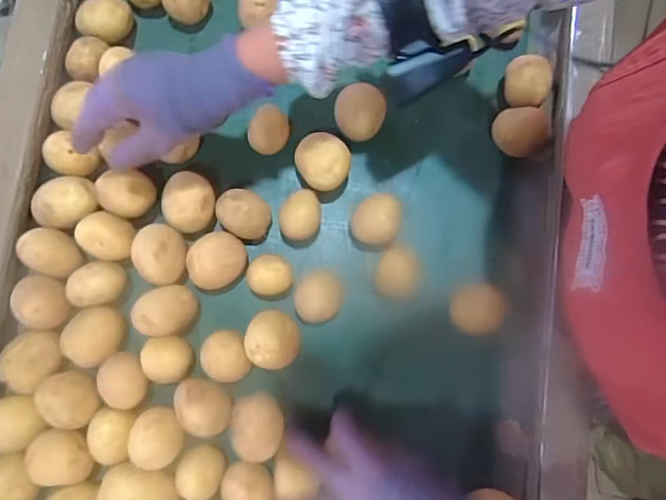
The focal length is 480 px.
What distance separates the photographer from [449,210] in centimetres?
52.8

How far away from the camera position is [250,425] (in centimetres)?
43.2

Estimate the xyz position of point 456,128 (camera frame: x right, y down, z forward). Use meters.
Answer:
(0.130, -0.128, 0.511)

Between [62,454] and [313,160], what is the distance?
1.148 feet

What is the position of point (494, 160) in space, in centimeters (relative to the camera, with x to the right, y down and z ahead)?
(17.3, -9.6, 52.0)

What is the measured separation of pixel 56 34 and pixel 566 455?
63.1cm

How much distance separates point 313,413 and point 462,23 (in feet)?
1.20

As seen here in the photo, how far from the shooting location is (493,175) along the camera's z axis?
52.1cm

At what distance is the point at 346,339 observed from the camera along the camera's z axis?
510mm

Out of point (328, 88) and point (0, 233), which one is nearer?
point (328, 88)

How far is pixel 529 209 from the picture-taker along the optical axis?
51.7 cm

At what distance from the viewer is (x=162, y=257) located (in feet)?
1.49

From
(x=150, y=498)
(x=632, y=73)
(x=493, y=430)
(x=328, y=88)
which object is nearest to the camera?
(x=632, y=73)

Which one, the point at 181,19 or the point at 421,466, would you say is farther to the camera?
the point at 181,19

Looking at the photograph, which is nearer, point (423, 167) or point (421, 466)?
point (421, 466)

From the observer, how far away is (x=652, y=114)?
250mm

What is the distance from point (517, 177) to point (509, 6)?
21.3 cm

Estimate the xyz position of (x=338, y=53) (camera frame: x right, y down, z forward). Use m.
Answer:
(0.004, -0.148, 0.365)

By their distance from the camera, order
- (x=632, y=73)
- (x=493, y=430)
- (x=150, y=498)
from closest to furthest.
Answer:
(x=632, y=73)
(x=150, y=498)
(x=493, y=430)

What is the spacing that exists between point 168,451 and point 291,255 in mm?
220

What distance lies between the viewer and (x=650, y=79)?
25.4 centimetres

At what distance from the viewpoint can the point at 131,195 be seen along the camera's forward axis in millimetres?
462

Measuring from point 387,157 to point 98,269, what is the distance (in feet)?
1.01
